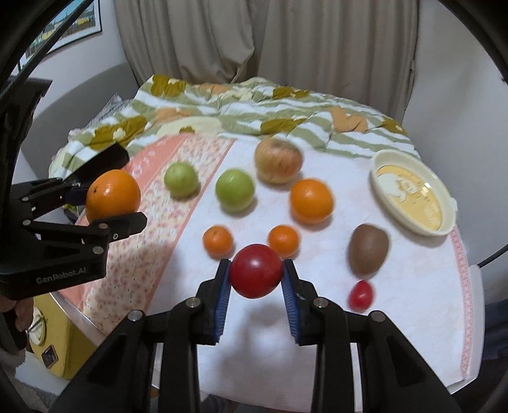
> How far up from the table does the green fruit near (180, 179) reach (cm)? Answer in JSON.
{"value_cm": 4.5}
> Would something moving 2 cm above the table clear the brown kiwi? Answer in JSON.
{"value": false}
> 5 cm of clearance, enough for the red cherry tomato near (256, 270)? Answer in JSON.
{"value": true}
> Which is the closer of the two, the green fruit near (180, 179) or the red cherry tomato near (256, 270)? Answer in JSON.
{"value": "red cherry tomato"}
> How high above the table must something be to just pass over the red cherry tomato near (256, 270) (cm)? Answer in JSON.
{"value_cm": 11.0}
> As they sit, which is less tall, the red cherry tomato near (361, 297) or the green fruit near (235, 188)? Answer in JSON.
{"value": "red cherry tomato"}
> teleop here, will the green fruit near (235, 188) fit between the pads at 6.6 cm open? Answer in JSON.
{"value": true}
